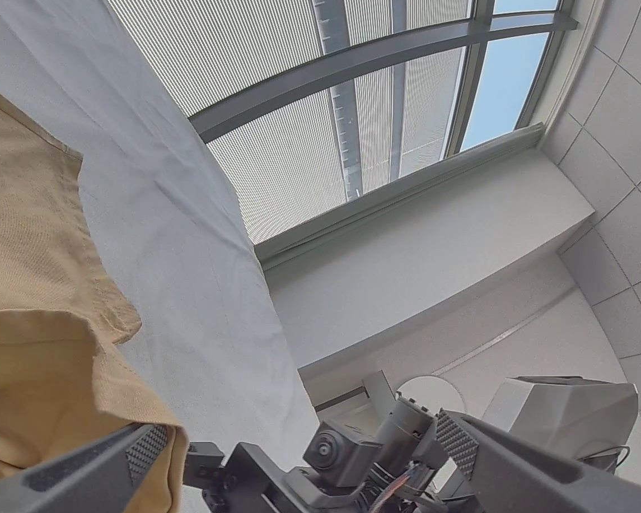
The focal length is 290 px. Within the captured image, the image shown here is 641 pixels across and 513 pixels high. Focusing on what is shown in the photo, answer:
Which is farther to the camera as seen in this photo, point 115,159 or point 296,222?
point 296,222

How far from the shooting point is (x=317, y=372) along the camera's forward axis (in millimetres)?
2151

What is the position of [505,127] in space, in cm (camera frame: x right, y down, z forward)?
(161.4, -112.2, 219.5)

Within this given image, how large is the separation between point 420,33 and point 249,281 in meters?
1.460

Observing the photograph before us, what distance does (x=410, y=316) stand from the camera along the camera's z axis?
1.857m

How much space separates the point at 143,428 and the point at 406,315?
192.5 cm

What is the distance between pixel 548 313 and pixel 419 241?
5.412 ft

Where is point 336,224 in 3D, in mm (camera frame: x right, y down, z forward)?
(109, -224, 2012)

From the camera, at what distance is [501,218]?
6.603 ft

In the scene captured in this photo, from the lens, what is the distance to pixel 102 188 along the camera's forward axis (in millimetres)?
303

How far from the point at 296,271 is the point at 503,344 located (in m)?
1.947

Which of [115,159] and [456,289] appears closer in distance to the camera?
[115,159]

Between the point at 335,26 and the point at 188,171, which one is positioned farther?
the point at 335,26

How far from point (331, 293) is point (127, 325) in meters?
1.756

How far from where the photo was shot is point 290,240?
1959 millimetres

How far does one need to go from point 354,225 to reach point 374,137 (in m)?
0.640

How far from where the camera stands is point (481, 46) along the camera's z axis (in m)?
1.371

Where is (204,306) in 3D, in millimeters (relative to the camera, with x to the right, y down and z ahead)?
(-198, 84, 469)

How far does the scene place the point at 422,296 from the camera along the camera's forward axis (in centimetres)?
188.7

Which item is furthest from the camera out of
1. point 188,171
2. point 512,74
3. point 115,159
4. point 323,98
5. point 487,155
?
point 487,155

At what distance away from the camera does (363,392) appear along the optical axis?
2.185 metres

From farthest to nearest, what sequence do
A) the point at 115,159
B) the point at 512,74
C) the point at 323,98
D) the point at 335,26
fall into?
the point at 512,74
the point at 323,98
the point at 335,26
the point at 115,159

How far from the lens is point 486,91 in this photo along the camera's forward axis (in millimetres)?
1740
